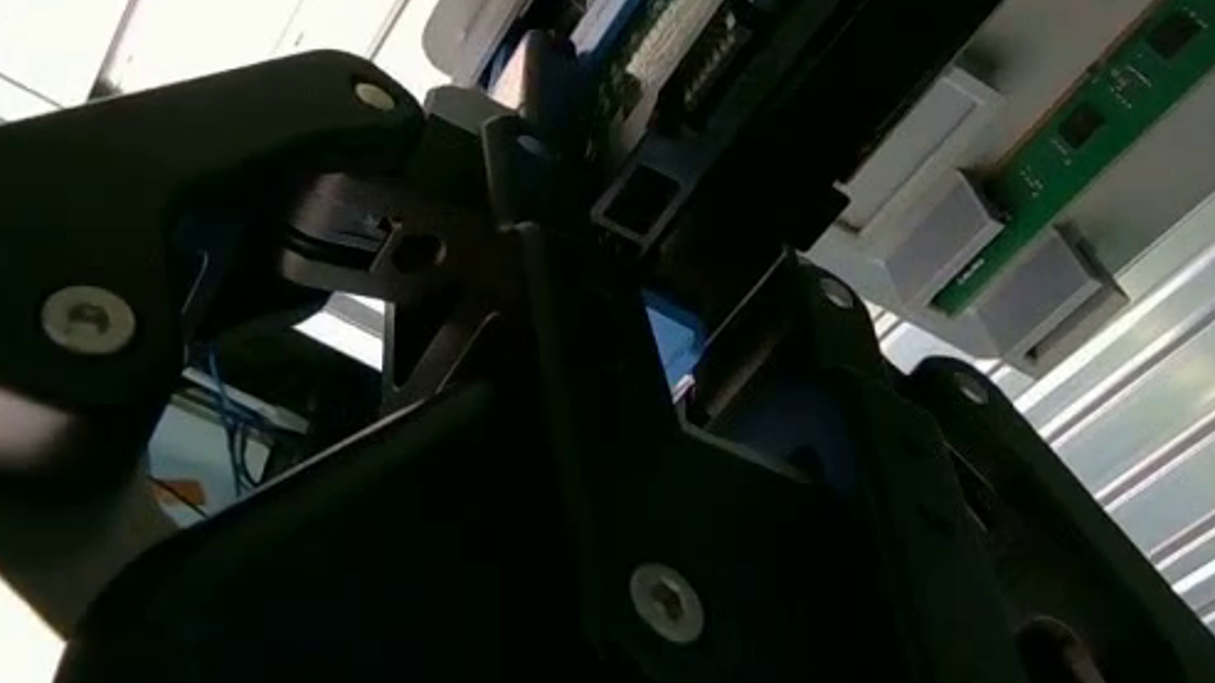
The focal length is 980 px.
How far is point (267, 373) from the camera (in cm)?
124.4
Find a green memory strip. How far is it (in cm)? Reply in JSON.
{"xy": [1206, 16], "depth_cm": 23.0}
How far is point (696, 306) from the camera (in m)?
0.118
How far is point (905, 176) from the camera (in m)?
0.265
